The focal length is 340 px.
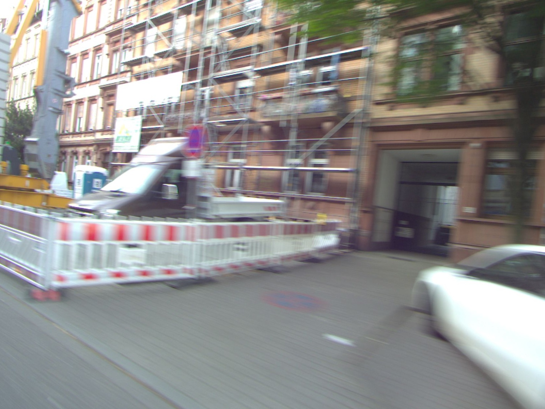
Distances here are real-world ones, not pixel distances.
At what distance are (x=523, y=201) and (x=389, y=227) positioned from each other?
754 cm

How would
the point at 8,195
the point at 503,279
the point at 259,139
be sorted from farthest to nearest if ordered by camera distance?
the point at 259,139 > the point at 8,195 > the point at 503,279

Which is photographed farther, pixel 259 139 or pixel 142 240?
pixel 259 139

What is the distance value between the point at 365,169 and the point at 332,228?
3.02 m

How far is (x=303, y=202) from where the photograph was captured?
13.6 meters

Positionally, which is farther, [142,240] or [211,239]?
[211,239]

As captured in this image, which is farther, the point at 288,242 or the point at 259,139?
the point at 259,139

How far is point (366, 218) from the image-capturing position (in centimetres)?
1220

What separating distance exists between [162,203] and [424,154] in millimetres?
9781

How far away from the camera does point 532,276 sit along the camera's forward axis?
2.94 meters

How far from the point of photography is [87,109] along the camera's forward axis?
81.4 ft

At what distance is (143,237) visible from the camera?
5.23 metres

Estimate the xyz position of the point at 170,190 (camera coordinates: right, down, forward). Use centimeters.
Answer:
(-221, -29, 729)

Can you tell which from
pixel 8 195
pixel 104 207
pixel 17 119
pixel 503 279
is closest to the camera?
pixel 503 279

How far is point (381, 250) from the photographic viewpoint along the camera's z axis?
13.5 meters

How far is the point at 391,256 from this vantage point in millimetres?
11516

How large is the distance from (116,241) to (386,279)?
19.6ft

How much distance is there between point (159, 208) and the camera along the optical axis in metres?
7.43

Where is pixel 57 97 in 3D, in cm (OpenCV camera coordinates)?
(-850, -405, 1325)

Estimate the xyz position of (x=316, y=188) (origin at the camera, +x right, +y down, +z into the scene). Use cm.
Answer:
(259, -88, 1963)

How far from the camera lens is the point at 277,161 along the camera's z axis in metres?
14.5

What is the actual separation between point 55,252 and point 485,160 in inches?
470

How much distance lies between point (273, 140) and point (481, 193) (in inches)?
301
